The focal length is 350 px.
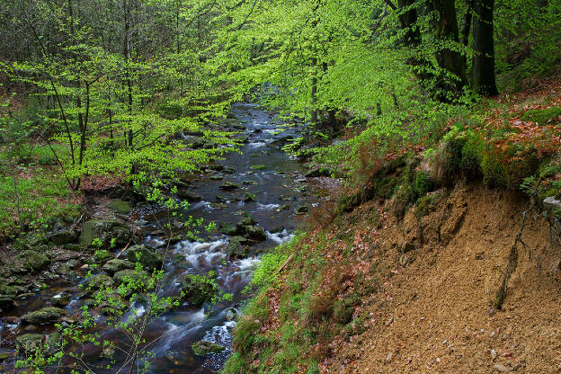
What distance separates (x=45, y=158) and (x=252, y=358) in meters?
15.7

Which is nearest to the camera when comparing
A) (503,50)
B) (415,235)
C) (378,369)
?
(378,369)

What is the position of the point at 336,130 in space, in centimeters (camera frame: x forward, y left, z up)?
(2120, -340, 340)

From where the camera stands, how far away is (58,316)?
9.34 metres

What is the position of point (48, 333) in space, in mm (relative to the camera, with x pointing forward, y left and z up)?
(8828, 5832, -3703)

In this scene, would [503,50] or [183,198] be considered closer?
[503,50]

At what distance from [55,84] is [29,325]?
33.0 feet

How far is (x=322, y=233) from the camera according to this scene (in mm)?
8867

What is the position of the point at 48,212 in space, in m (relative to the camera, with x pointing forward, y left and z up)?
(13.57, 9.00, -0.99)

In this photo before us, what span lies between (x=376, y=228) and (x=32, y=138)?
20.0m

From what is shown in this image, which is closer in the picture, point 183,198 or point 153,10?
point 183,198

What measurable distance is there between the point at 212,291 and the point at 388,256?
6.20m

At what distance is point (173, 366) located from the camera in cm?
820

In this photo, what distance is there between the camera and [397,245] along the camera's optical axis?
6.18 meters

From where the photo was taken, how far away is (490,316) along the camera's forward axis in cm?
403

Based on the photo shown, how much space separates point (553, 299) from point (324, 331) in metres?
3.35

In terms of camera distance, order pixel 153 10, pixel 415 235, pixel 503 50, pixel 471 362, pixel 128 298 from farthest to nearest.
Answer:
pixel 153 10 → pixel 503 50 → pixel 128 298 → pixel 415 235 → pixel 471 362

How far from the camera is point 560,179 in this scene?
11.9 feet

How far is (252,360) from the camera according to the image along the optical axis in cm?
708

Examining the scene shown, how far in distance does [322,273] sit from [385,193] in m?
2.18

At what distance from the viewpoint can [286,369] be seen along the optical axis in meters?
5.94

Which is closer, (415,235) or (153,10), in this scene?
(415,235)

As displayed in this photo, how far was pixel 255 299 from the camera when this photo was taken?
28.7 ft
